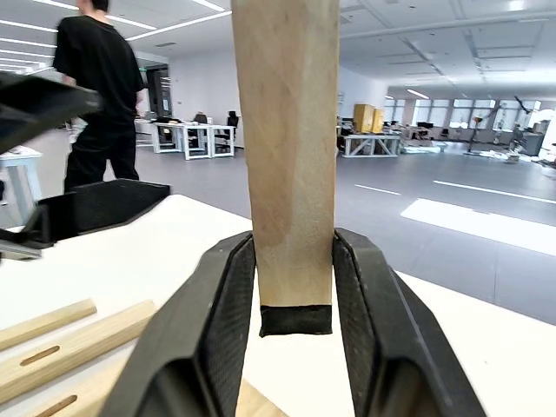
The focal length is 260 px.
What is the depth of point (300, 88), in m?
0.082
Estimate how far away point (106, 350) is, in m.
0.286
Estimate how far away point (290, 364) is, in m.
0.283
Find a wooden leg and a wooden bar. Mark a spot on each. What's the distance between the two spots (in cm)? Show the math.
Wooden leg: pixel (287, 38), depth ~ 7.9 cm
Wooden bar: pixel (28, 371), depth ~ 24.0 cm
Difference in the image plane ~ 31.0 cm
Depth difference = 24.0 - 7.9 = 16.1 cm
Total distance = sqrt(difference in the image plane**2 + depth difference**2) = sqrt(31.0**2 + 16.1**2) = 34.9 cm
